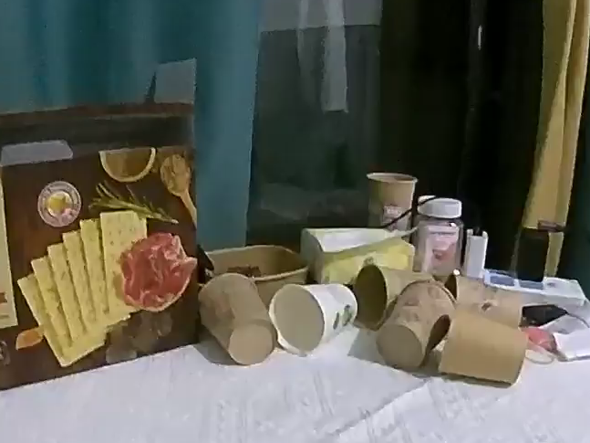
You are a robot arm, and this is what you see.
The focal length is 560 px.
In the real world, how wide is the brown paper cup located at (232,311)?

My estimate is 6.5 centimeters.

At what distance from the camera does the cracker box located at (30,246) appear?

48.9 centimeters, roughly.

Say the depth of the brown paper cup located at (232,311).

The brown paper cup located at (232,311) sits about 58.6 centimeters away.

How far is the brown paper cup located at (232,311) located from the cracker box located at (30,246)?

About 21.8 centimeters.

